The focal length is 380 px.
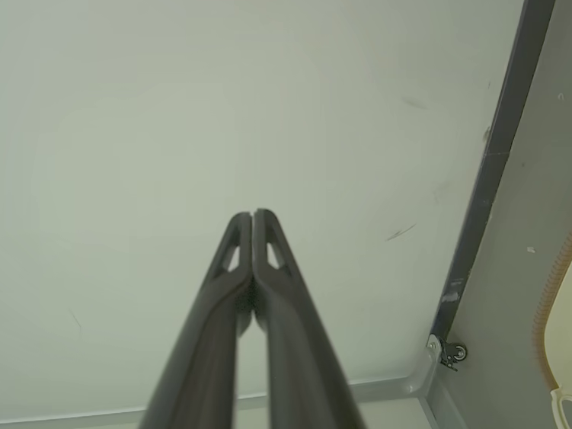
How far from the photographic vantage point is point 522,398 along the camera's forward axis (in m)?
0.718

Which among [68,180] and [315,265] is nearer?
[68,180]

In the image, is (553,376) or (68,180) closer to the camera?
(553,376)

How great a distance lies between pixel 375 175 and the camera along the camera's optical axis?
0.646 meters

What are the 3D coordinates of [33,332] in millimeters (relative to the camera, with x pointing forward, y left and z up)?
(712, 514, -243)

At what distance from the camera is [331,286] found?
78.9 centimetres

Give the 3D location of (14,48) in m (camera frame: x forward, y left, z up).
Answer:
(0.421, 0.335, 0.207)

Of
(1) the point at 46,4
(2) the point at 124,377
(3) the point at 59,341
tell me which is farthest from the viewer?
(2) the point at 124,377

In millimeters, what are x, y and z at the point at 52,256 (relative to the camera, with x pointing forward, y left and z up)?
(616, 406, -74)

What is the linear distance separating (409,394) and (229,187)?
69.9 cm

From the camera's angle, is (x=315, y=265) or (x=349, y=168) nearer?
(x=349, y=168)

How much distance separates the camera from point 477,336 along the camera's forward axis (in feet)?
2.723

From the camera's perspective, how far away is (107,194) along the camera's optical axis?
56.8cm

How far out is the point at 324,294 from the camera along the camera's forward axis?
79.7 centimetres

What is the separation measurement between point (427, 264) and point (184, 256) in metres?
0.479

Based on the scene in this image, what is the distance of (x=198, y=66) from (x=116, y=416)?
34.23 inches

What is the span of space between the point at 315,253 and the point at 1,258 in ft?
1.851

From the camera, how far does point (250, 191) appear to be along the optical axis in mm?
617

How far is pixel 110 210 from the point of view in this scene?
1.923ft

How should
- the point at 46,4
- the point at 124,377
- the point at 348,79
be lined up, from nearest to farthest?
1. the point at 46,4
2. the point at 348,79
3. the point at 124,377

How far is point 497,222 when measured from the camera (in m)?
0.723

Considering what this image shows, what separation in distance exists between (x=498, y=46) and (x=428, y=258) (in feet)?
1.296

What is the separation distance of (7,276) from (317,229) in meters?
0.566
